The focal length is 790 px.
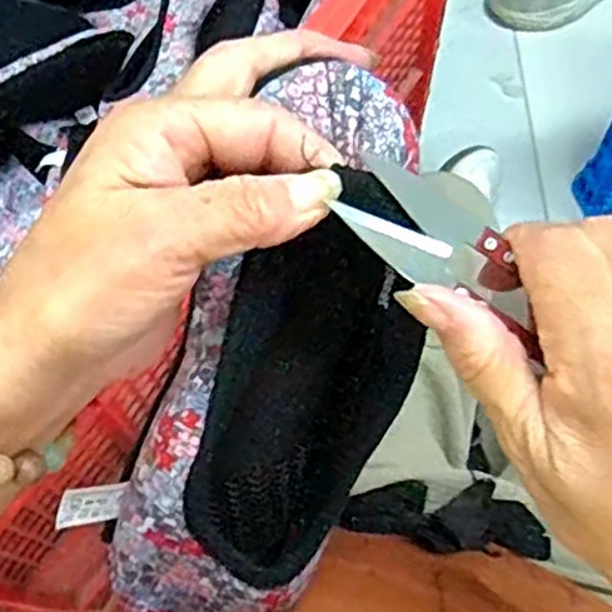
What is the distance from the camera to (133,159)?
21.2 cm

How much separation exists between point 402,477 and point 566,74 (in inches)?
35.60

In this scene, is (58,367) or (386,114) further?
(386,114)

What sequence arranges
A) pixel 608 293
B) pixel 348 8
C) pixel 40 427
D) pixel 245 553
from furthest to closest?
pixel 348 8
pixel 245 553
pixel 40 427
pixel 608 293

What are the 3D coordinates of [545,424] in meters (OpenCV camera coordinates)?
(0.066, 0.033, 0.220)

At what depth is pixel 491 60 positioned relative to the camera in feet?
4.040

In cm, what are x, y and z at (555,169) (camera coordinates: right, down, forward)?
(35.1, -19.2, 111.9)

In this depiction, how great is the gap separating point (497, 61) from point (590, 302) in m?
1.111

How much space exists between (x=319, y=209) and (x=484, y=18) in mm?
1155

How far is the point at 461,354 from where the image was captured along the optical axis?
0.223 meters

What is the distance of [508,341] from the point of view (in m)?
0.222

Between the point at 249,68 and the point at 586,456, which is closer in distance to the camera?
the point at 586,456

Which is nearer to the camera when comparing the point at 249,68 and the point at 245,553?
the point at 249,68

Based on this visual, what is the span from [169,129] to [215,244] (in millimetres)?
35

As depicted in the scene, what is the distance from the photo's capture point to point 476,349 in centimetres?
22.1

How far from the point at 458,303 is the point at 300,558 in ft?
0.478

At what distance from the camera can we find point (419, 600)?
0.368 meters

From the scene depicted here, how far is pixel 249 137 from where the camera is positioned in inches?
8.97

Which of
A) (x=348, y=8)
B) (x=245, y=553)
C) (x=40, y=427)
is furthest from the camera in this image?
(x=348, y=8)

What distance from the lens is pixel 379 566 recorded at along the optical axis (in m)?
0.393

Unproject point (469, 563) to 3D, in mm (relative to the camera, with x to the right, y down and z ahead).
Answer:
(88, 139, 426)

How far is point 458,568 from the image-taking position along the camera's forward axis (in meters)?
0.410

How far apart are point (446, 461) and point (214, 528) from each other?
22.4 cm
